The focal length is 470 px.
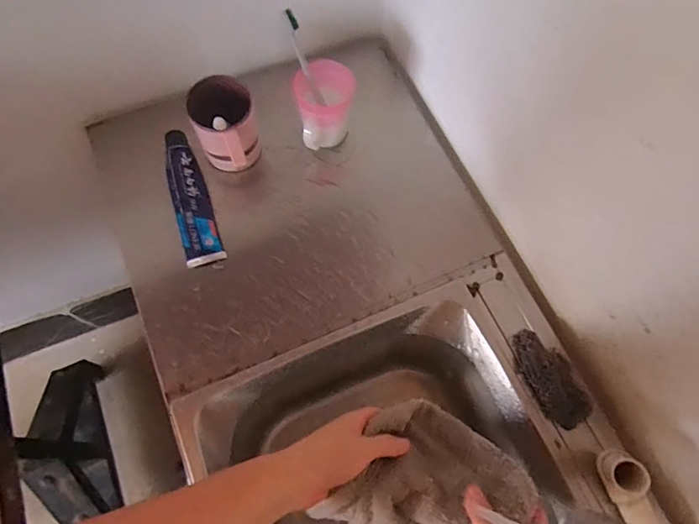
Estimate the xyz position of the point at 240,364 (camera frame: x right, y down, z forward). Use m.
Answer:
(-0.133, 0.125, 0.579)

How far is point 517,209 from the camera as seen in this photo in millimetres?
630

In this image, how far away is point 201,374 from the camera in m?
0.57

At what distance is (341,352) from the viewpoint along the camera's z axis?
63.9 cm

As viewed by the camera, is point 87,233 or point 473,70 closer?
point 473,70

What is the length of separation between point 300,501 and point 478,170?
49.1 cm

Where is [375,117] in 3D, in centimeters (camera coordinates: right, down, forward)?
(4.0, -22.3, 73.3)

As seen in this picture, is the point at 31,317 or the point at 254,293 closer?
the point at 254,293

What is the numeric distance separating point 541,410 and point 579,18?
1.466 ft

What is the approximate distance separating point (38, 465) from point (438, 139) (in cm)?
95.7

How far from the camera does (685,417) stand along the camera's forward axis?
0.48m

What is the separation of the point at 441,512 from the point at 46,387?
111.0 cm

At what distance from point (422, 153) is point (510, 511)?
1.579 feet

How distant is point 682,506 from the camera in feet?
1.71

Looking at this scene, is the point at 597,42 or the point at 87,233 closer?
the point at 597,42

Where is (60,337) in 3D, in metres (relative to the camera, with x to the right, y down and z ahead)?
(-0.801, 0.211, 1.311)

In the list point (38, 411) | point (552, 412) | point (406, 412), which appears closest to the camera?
point (406, 412)

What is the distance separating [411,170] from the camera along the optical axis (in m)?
0.70

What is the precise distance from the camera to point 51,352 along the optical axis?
4.251 feet

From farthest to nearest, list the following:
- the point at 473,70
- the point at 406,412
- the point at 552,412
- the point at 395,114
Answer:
the point at 395,114 > the point at 473,70 > the point at 552,412 > the point at 406,412

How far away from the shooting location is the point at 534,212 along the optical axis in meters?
0.60

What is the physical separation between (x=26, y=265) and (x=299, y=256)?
75.2cm

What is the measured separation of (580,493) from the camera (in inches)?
21.96
